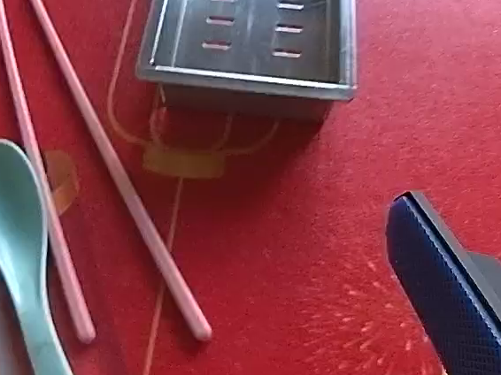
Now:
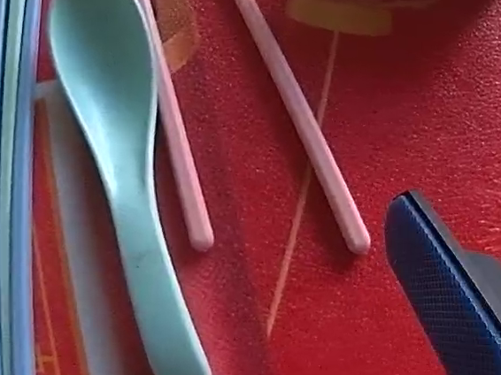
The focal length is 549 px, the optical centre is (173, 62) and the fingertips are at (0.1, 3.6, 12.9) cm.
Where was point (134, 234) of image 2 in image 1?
[35, 331]
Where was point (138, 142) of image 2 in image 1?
[35, 266]
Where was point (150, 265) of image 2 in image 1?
[48, 353]
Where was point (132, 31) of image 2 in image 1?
[27, 186]
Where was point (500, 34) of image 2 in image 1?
[315, 167]
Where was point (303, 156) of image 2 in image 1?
[157, 273]
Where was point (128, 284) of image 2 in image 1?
[34, 369]
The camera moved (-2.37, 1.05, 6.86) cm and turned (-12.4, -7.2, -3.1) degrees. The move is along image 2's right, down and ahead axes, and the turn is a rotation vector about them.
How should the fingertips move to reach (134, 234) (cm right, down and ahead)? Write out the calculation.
Match in image 1: (35, 331)
Lens distortion: too large to triangulate
Depth by eye ~ 16.0 cm
Right of the camera ~ -1.2 cm
Down from the camera ~ 5.2 cm
From the fingertips = (right, down, depth) - fingertips = (-1.2, 5.2, 16.0) - (0.1, 3.6, 12.9) = (-1.3, 1.6, 3.1) cm
Is that point where the fingertips would close? no
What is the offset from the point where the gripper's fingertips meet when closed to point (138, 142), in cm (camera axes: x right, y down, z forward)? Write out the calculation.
Match in image 1: (35, 266)
Lens distortion: too large to triangulate
Depth by eye ~ 17.6 cm
Right of the camera = (x - centre x) * depth / focal length = (138 - 173) * 17.6 / 549 = -1.1 cm
Down from the camera = (y - centre y) * depth / focal length = (142 - 62) * 17.6 / 549 = 2.6 cm
From the fingertips = (right, down, depth) - fingertips = (-1.1, 2.6, 17.6) - (0.1, 3.6, 12.9) = (-1.2, -1.0, 4.7) cm
Is that point where the fingertips would close? no
